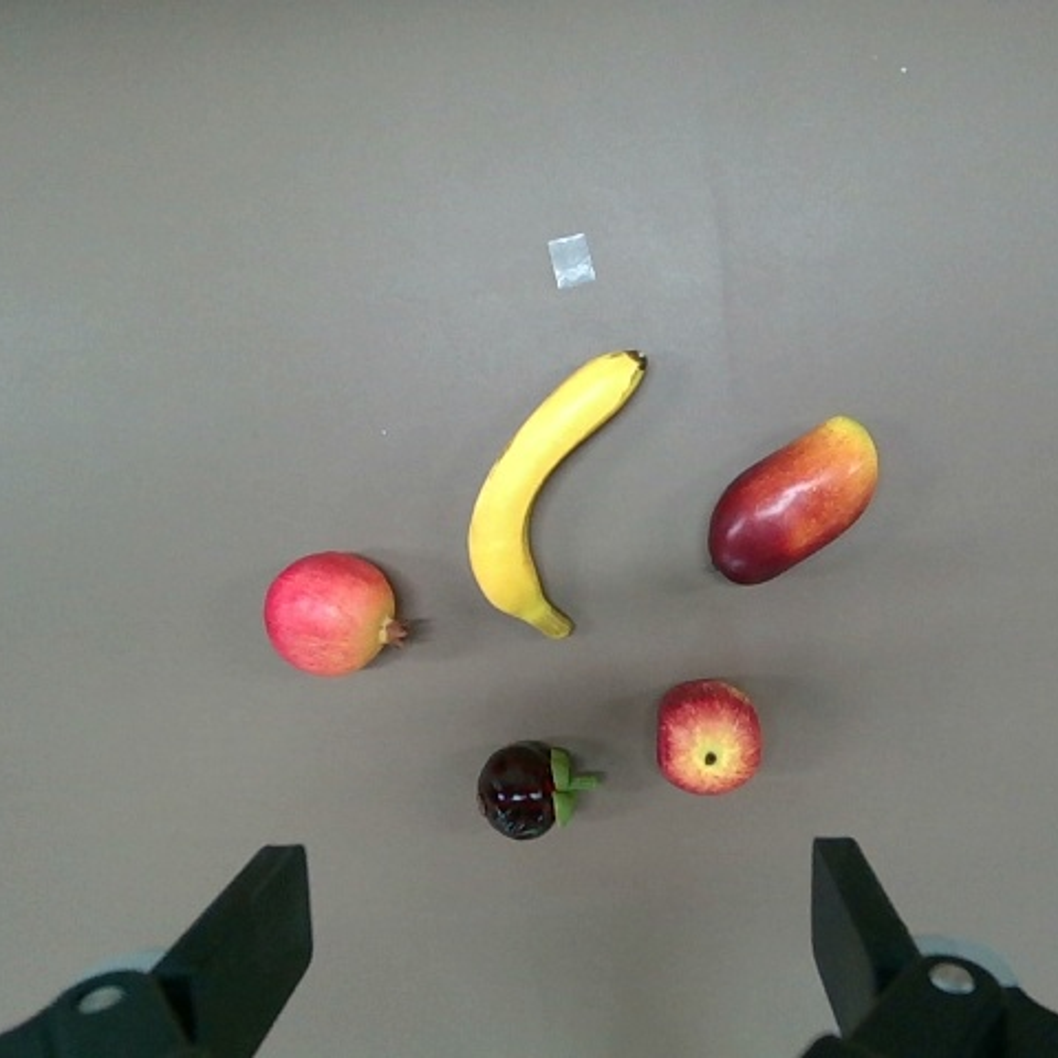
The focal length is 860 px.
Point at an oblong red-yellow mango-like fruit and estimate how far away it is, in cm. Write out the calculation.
Position in the image: (796, 501)
Opposite edges: (713, 555), (874, 448)
Apparent size = sqrt((874 - 713)^2 + (555 - 448)^2) = 193 px
True size: about 11.4 cm
Distance = focal length * true size / apparent size = 860 * 11.4 / 193 = 50.8 cm
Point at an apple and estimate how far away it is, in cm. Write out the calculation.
Position in the image: (708, 726)
Opposite edges: (708, 679), (708, 794)
Apparent size = 794 - 679 = 115 px
True size: about 7.0 cm
Distance = focal length * true size / apparent size = 860 * 7.0 / 115 = 52.3 cm
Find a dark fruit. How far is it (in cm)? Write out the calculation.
Position in the image: (527, 783)
Opposite edges: (489, 757), (568, 821)
Apparent size = sqrt((568 - 489)^2 + (821 - 757)^2) = 102 px
True size: about 6.6 cm
Distance = focal length * true size / apparent size = 860 * 6.6 / 102 = 55.6 cm
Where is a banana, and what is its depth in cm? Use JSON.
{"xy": [600, 386], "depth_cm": 51.3}
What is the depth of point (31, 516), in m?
0.57
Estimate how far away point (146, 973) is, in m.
0.11
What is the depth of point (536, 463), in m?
0.52
